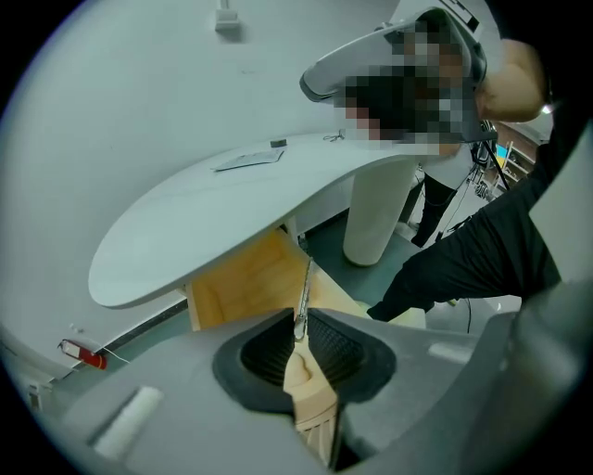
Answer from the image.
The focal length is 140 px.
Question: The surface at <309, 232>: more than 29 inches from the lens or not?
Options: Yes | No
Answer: Yes

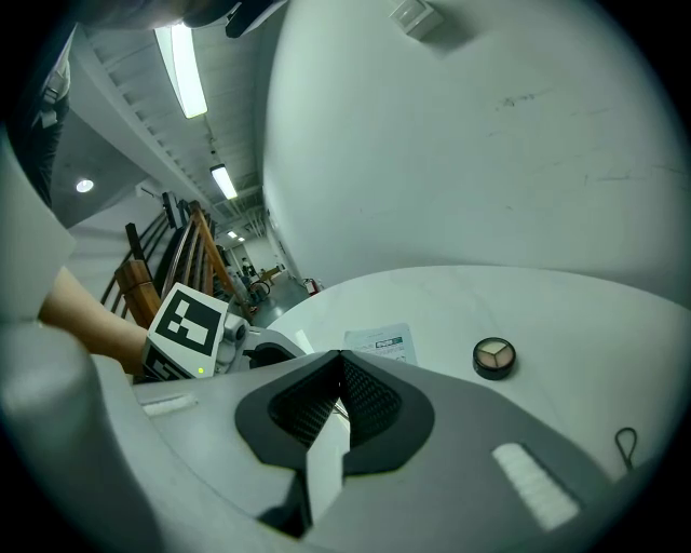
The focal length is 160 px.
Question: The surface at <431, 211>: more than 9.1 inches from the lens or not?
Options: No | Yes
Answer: Yes

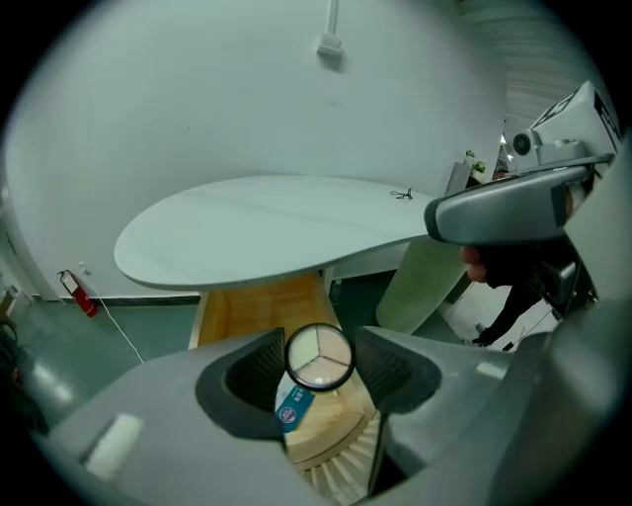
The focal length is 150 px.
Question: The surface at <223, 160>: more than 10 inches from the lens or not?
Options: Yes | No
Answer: Yes

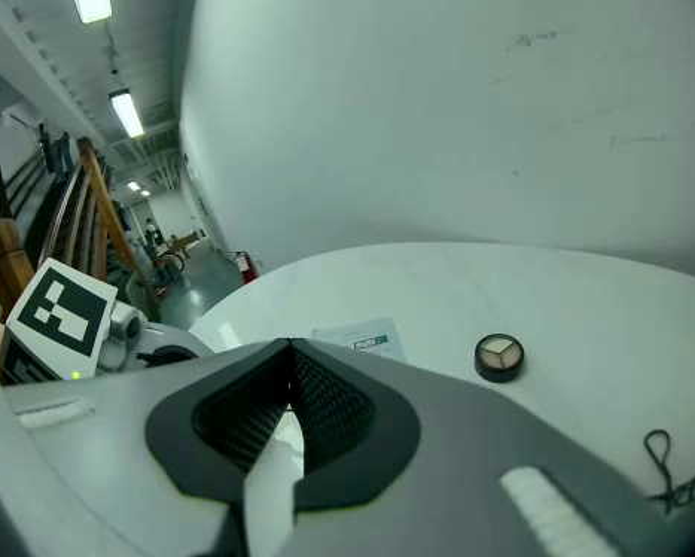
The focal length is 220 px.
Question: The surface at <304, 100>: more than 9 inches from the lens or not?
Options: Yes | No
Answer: Yes

